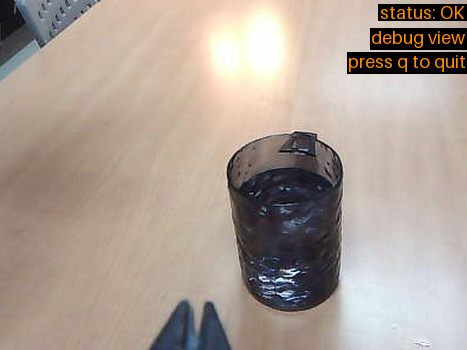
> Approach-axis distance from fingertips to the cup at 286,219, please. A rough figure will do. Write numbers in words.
one hundred eighty-four millimetres
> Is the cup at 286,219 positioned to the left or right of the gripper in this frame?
right
